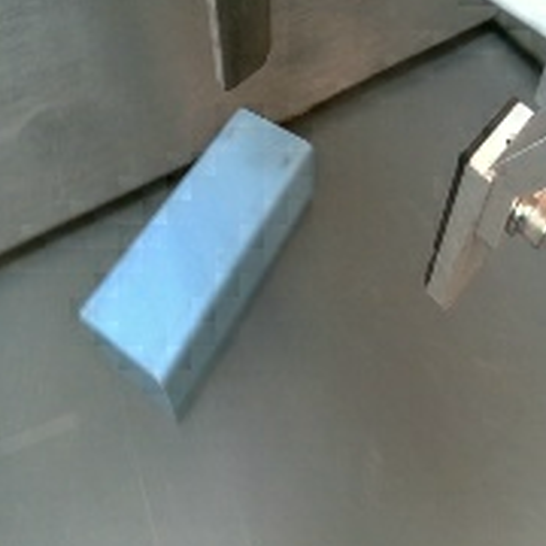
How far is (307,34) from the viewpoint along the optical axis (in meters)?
0.241

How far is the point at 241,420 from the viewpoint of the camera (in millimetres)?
179

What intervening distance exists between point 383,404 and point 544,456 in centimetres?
5.8

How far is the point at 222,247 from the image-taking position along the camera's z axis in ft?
0.605

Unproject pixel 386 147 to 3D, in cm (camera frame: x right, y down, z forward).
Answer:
(5.9, -4.9, 24.1)

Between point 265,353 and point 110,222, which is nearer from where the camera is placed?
point 265,353

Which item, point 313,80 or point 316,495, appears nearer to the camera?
point 316,495

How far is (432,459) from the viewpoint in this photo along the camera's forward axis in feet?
0.548

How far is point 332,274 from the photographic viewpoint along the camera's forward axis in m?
0.207

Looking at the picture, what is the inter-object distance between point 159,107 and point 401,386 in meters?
0.145

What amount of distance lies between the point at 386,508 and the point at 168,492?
75 mm

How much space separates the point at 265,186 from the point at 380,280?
58mm

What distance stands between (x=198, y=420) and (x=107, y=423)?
0.034m

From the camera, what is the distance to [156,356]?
0.538 feet

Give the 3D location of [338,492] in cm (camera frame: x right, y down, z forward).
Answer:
(2.3, 5.7, 16.5)

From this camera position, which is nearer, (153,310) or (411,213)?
(153,310)

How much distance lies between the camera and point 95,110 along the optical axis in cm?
21.8

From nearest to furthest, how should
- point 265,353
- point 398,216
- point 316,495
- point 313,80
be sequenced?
1. point 316,495
2. point 265,353
3. point 398,216
4. point 313,80

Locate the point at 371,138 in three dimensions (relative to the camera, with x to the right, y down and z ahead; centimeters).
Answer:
(5.2, -5.3, 24.4)

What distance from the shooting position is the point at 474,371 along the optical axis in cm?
18.1

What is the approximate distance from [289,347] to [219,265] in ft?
0.124

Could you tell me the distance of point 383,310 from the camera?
19.6 centimetres

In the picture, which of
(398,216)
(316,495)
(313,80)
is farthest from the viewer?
(313,80)
